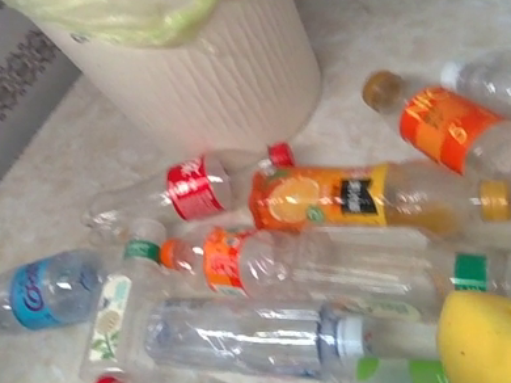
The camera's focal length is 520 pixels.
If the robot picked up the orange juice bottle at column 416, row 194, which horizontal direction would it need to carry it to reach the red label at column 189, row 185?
Left.
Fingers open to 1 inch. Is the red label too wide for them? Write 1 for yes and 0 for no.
1
